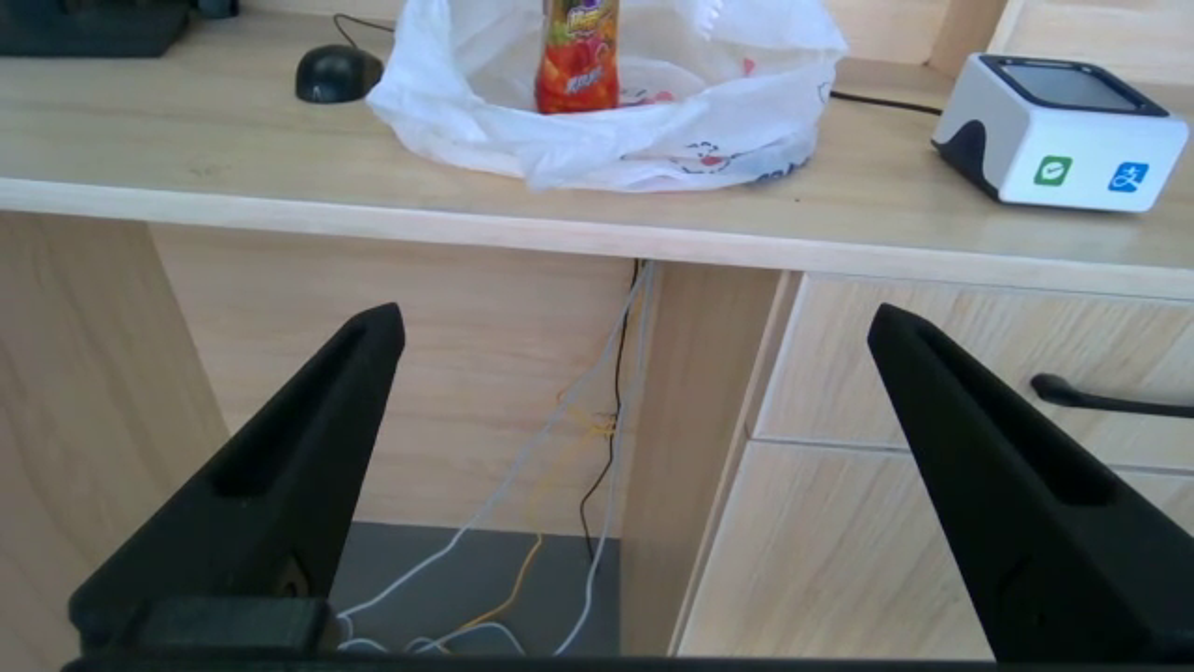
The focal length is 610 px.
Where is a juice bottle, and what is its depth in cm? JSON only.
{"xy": [579, 68], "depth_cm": 42.9}
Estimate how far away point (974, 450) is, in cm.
9.6
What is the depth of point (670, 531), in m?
0.65
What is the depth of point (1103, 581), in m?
0.07
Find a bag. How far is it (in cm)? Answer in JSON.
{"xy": [728, 62], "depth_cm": 48.9}
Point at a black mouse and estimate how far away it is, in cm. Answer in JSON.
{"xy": [338, 75], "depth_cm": 45.5}
